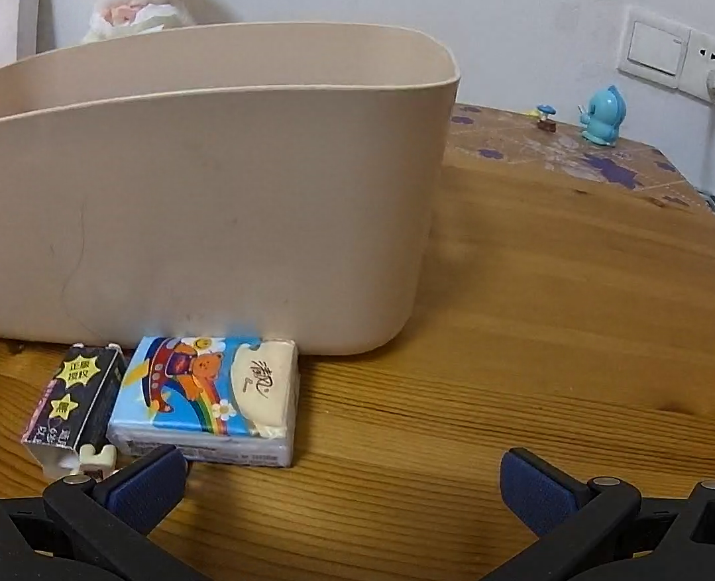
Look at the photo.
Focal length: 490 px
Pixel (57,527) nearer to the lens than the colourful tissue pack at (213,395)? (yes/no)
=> Yes.
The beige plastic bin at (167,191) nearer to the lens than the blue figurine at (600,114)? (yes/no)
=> Yes.
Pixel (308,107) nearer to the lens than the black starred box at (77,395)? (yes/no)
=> Yes.
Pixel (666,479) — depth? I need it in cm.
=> From the viewpoint of this photo, pixel (666,479) is 16.6 cm away.
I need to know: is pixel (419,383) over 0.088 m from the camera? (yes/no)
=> Yes.
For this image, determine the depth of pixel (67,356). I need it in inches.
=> The z-distance from the camera to pixel (67,356) is 6.9 in.
